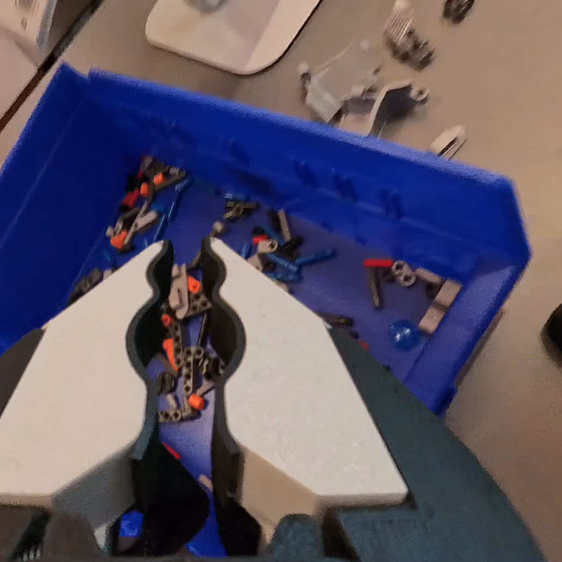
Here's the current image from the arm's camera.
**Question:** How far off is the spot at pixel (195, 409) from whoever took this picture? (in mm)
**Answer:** ~281 mm

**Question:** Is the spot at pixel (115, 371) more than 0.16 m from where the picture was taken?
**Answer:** no

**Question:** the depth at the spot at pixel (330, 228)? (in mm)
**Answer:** ~287 mm

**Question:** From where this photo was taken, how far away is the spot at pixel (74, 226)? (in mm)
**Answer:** ~331 mm

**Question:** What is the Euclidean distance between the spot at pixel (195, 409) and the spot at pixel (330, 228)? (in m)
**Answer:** ~0.144 m

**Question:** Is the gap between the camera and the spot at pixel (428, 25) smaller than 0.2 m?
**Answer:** no

